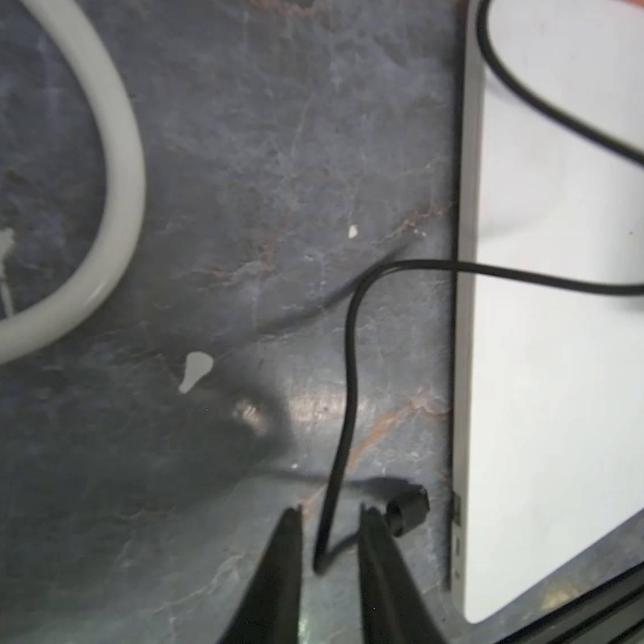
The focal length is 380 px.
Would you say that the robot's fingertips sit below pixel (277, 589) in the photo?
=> No.
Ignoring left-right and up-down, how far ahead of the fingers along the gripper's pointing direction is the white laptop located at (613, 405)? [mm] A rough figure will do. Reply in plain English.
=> Looking down the gripper's axis, the fingertips are behind the white laptop located at (613, 405) by 72 millimeters.
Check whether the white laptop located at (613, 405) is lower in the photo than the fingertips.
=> No.
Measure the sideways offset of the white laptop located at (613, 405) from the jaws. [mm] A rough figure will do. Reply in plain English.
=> Laterally, the white laptop located at (613, 405) lies away from the gripper tips by 130 millimeters right.
